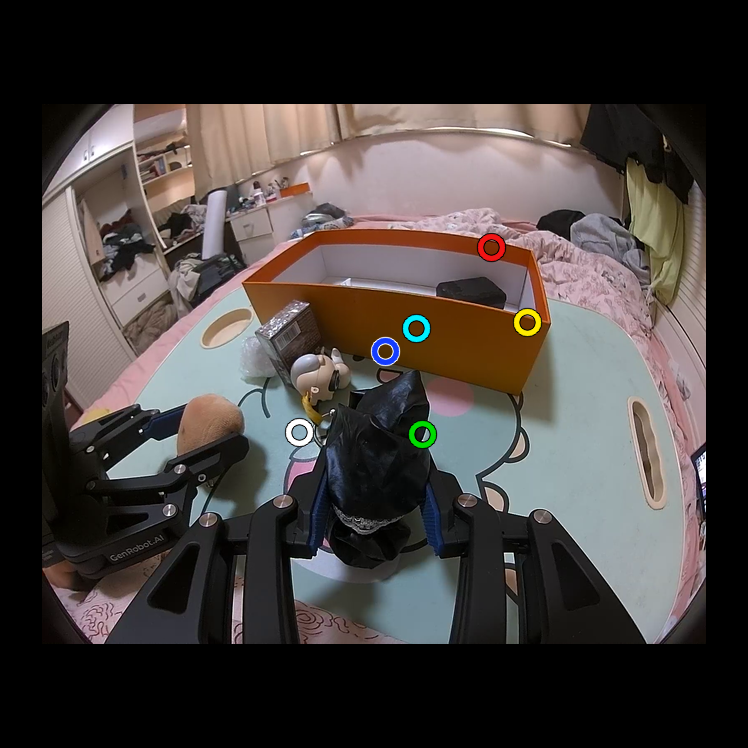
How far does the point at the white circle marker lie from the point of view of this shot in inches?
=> ~6.6 inches.
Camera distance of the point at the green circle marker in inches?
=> ~3.8 inches.
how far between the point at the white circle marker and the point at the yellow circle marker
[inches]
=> ~6.2 inches.
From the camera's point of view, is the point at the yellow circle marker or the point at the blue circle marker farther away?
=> The point at the blue circle marker.
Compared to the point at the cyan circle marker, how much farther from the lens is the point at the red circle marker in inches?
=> ~1.5 inches.
